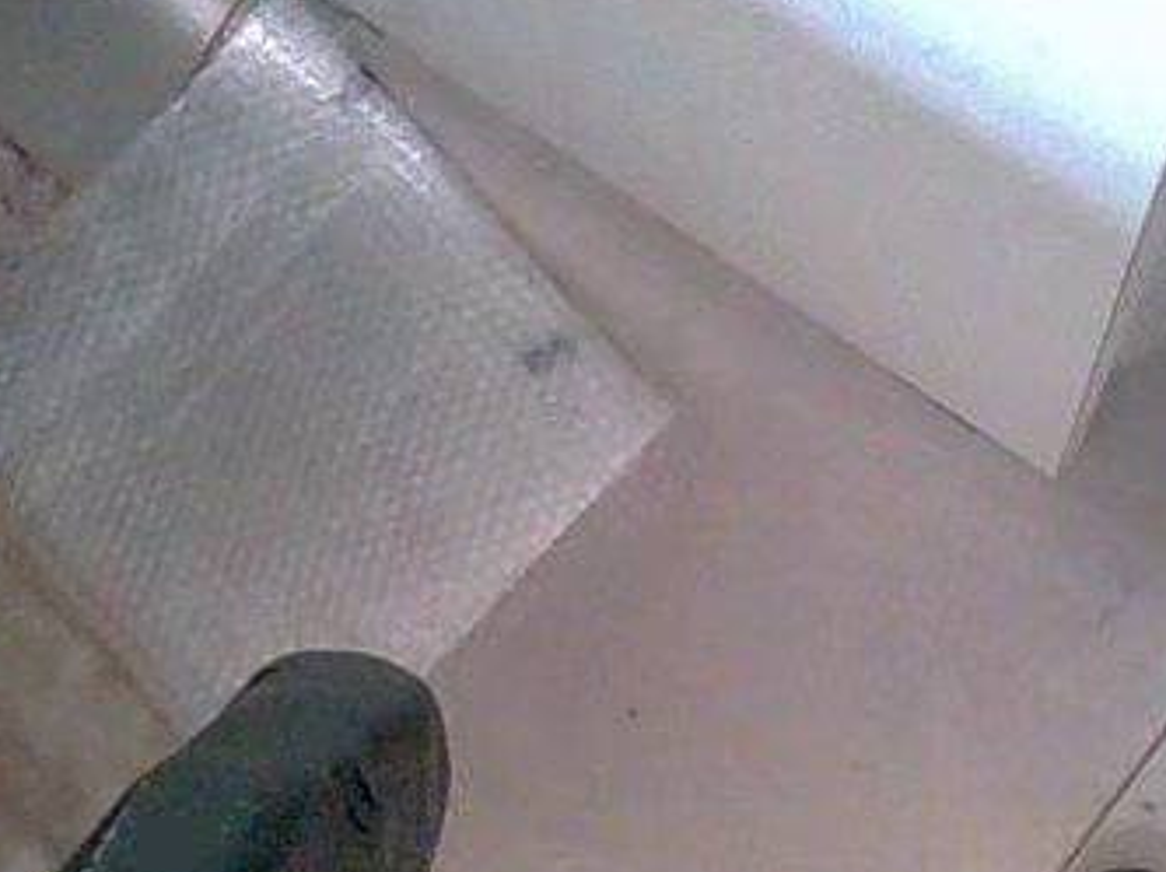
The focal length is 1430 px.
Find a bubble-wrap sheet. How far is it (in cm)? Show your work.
Location: (274, 386)
Opposite edges: (88, 186), (473, 622)
Span in pixels = √((473 − 88)² + (622 − 186)²) = 582 px
Actual span ≈ 30.4 cm
Depth = focal length × actual span / span in pixels = 1430 × 30.4 / 582 = 74.7 cm
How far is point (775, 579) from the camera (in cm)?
66.3
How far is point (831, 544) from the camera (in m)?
0.658
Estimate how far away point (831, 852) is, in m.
0.656
